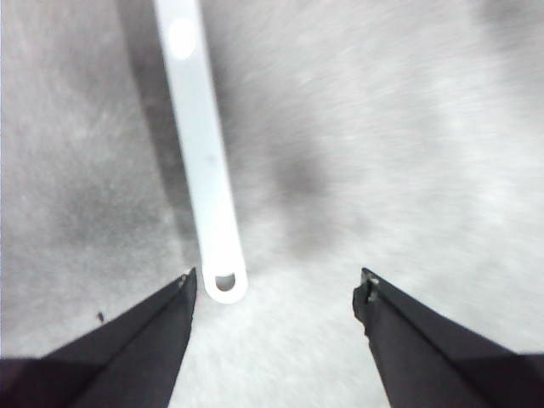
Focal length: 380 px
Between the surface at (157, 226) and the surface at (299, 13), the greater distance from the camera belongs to the surface at (299, 13).
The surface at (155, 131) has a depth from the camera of 19 cm.
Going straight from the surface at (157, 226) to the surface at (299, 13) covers 14 cm.
